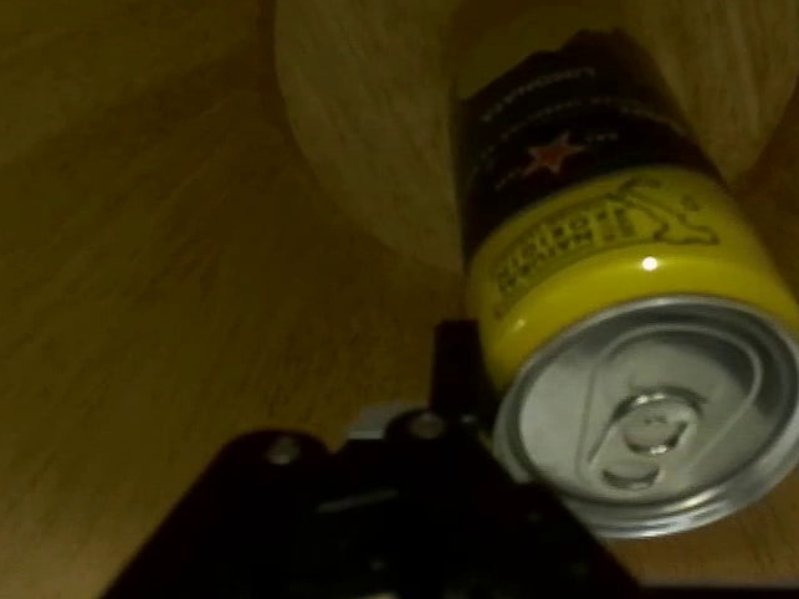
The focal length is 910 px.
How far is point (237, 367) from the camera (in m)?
0.241
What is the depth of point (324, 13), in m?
0.253
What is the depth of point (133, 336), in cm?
21.5
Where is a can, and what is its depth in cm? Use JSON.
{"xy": [633, 301], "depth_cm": 13.8}
